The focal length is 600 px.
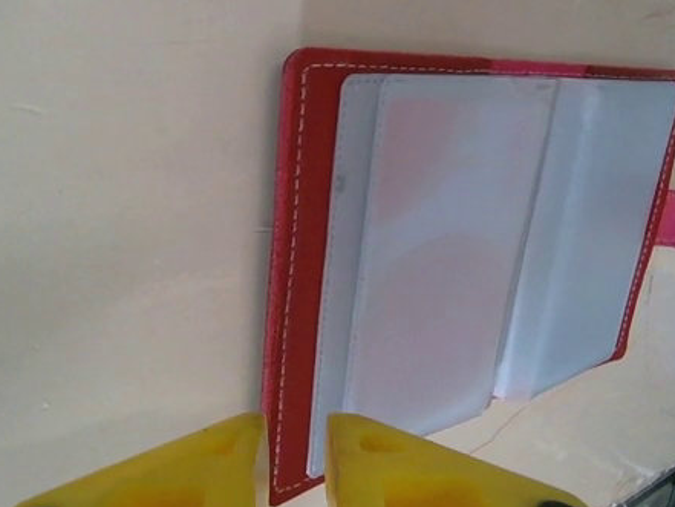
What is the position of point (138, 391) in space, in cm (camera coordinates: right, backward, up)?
(-4.0, -11.8, -2.7)

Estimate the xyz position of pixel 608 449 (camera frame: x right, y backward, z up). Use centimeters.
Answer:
(11.7, -27.5, -8.5)

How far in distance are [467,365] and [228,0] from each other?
0.12 meters

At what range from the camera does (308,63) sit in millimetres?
110

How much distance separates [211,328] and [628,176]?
0.449ft

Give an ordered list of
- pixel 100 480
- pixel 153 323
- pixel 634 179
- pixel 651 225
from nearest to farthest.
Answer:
pixel 100 480
pixel 153 323
pixel 634 179
pixel 651 225

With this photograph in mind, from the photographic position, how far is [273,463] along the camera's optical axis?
0.454 ft

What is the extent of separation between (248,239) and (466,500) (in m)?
0.07

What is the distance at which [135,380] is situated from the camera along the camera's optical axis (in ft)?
0.38

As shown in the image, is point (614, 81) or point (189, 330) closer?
point (189, 330)

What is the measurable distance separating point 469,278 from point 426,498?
3.48 inches

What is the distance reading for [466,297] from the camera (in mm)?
159

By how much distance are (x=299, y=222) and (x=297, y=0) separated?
0.04 meters

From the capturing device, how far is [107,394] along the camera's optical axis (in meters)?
0.11

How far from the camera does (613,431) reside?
272 mm

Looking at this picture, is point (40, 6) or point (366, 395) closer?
point (40, 6)

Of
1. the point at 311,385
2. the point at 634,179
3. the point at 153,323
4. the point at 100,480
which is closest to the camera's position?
the point at 100,480

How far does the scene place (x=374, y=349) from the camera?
0.475 feet

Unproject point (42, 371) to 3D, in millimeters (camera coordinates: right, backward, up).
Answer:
(-53, -104, -21)

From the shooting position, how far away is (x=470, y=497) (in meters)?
0.07

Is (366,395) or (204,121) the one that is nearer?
(204,121)

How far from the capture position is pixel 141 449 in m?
0.12
